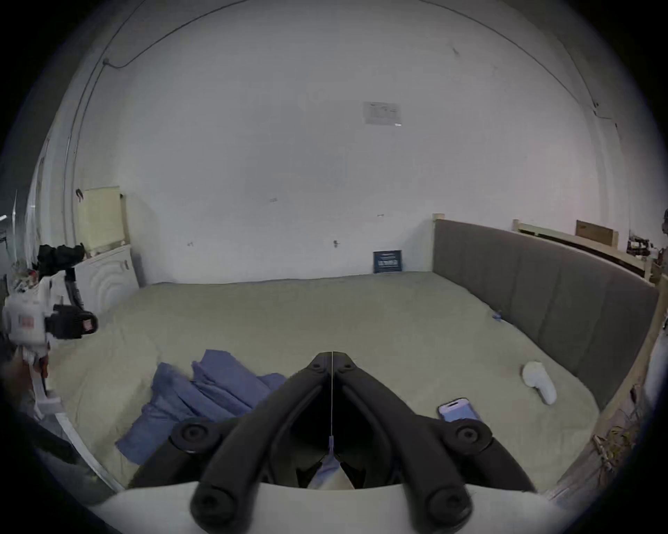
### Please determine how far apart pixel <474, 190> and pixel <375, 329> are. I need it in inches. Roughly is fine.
47

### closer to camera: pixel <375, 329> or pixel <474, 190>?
pixel <375, 329>

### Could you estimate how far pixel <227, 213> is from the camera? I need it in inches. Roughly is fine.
42

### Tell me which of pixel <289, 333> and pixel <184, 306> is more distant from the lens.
pixel <184, 306>

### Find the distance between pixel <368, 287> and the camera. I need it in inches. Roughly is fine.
37

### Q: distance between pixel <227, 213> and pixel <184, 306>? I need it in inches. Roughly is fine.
24

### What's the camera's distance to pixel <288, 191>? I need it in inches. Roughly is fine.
41

